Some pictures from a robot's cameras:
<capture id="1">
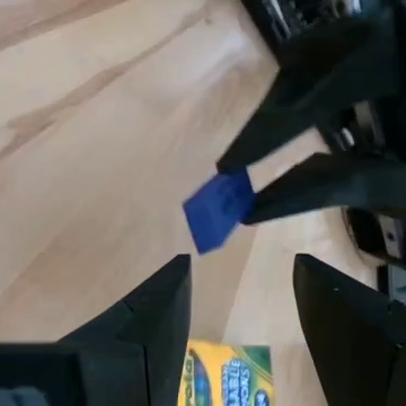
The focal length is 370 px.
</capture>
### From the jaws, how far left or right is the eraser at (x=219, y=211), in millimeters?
left by 6

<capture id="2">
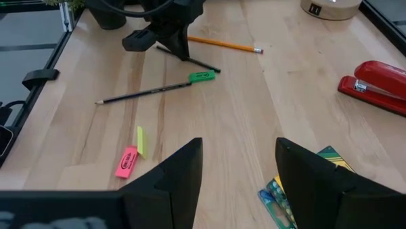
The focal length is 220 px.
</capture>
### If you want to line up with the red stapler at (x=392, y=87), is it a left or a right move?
right

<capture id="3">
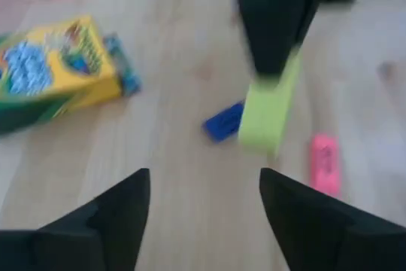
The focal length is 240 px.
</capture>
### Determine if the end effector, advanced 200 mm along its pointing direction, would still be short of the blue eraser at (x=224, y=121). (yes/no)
No

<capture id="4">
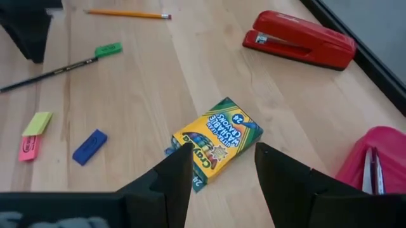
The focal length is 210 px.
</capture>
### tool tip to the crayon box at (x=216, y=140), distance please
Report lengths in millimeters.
159

